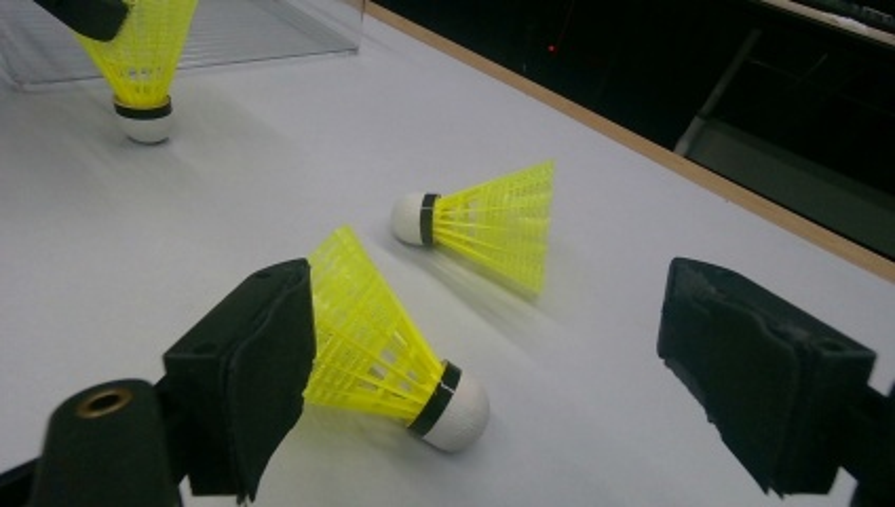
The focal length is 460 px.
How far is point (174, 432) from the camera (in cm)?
6.1
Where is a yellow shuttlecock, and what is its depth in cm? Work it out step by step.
Pixel: (381, 374)
Endpoints: (322, 405), (414, 328)
Span in the image = √((414 − 322)² + (405 − 328)²) = 120 px
Physical span ≈ 3.8 cm
Depth = focal length × physical span ÷ span in the image = 460 × 3.8 ÷ 120 = 14.6 cm
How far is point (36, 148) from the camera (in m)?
0.231
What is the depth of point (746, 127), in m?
1.442
